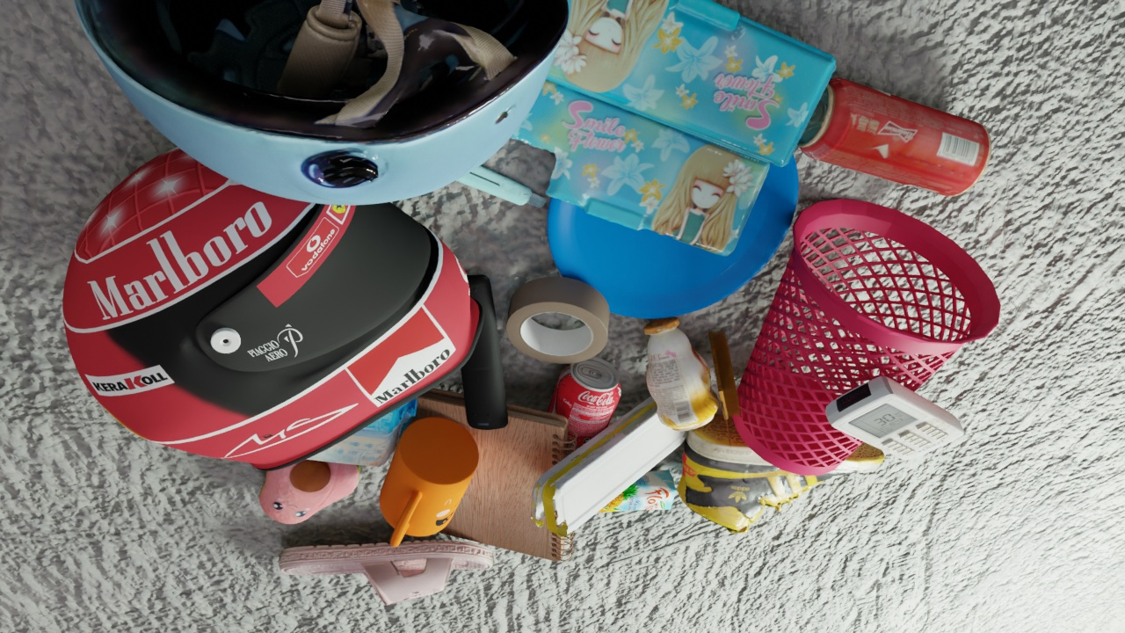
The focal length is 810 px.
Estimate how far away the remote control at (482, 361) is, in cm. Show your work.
Opposite edges: (471, 275), (488, 429)
Real size across the view: about 14.4 cm
Size in the image = sqrt((488 - 471)^2 + (429 - 275)^2) = 155 px
Depth = focal length * real size / size in the image = 810 * 14.4 / 155 = 75.3 cm
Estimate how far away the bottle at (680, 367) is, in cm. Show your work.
Opposite edges: (662, 319), (691, 429)
Real size across the view: about 11.3 cm
Size in the image = sqrt((691 - 662)^2 + (429 - 319)^2) = 114 px
Depth = focal length * real size / size in the image = 810 * 11.3 / 114 = 80.3 cm
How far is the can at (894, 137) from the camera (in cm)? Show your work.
Opposite edges: (814, 114), (983, 169)
Real size across the view: about 15.0 cm
Size in the image = sqrt((983 - 814)^2 + (169 - 114)^2) = 178 px
Depth = focal length * real size / size in the image = 810 * 15.0 / 178 = 68.3 cm
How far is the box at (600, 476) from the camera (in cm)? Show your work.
Opposite edges: (535, 521), (661, 420)
Real size across the view: about 16.2 cm
Size in the image = sqrt((661 - 535)^2 + (521 - 420)^2) = 161 px
Depth = focal length * real size / size in the image = 810 * 16.2 / 161 = 81.5 cm
